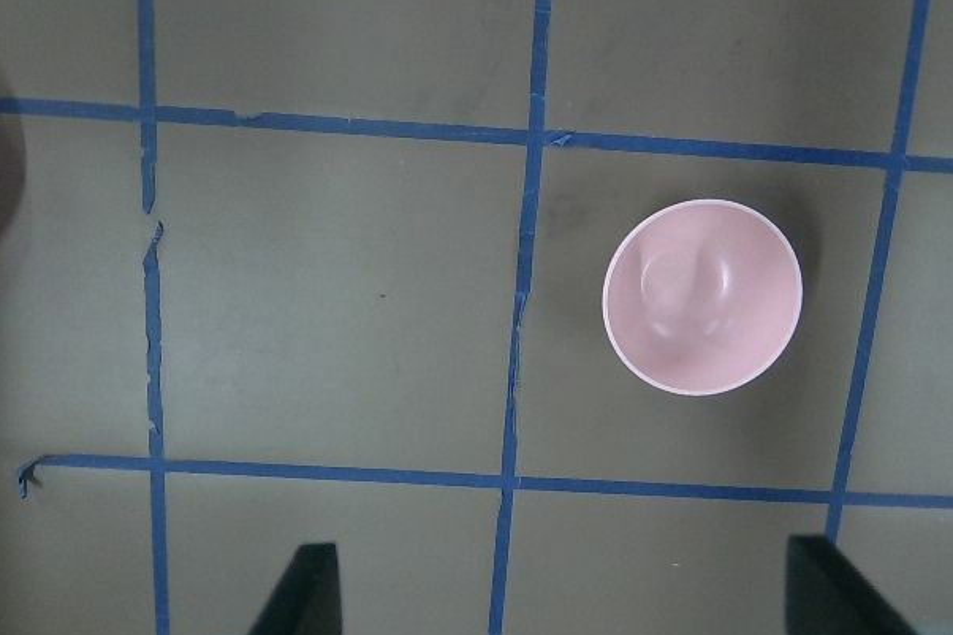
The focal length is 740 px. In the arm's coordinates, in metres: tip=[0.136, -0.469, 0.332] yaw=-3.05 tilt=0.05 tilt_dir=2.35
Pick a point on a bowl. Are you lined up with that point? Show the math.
Bowl: at (702, 290)
Where the gripper would land: (509, 308)
Gap right in the image ~ 0.127 m
Gap up in the image ~ 0.009 m
Image right, in the arm's axes = (cos(yaw), sin(yaw)) = (cos(-3.05), sin(-3.05)) = (-0.996, -0.091)
Image up, in the arm's axes = (-sin(yaw), cos(yaw)) = (0.091, -0.996)
Move = gap right * image right + gap up * image up = 0.127 * (-0.996, -0.091) + 0.009 * (0.091, -0.996) = (-0.126, -0.021) m
Goal = tip + move = (0.136, -0.469) + (-0.126, -0.021) = (0.010, -0.490) m
Distance to move = sqrt((-0.126)**2 + (-0.021)**2) = 0.128 m
Lined up (within 0.02 m)? 0.128 >= 0.02, so no
